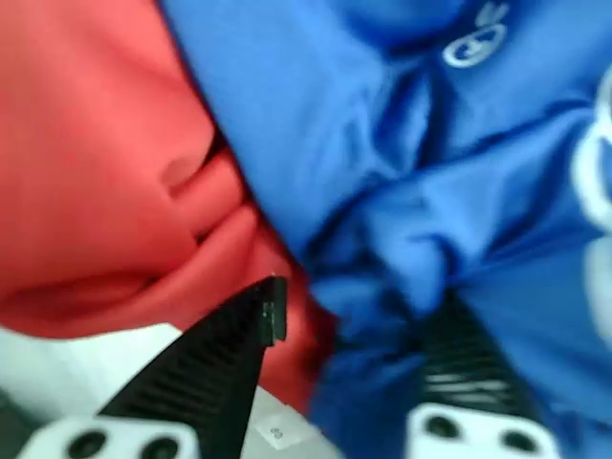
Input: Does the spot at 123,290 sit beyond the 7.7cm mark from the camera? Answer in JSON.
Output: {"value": true}
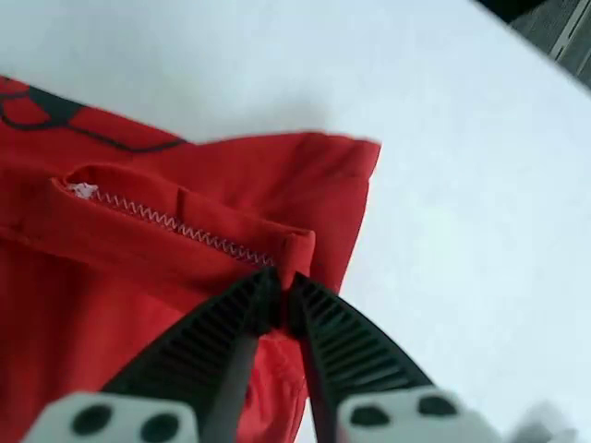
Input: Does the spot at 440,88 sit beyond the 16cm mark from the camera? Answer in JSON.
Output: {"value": true}
